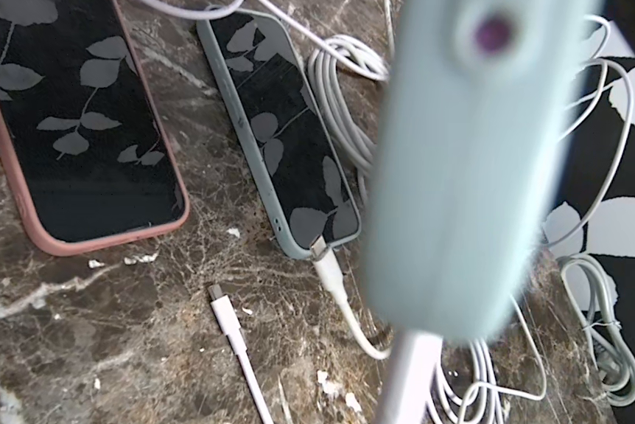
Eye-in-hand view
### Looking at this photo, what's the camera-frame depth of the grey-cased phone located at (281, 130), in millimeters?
Roughly 298 mm.

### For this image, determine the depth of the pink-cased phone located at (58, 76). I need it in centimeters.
Roughly 21.0 cm.

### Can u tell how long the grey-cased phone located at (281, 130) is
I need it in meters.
Roughly 0.146 m.

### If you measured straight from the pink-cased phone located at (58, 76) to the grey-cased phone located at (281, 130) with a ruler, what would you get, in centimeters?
Roughly 13.1 cm.

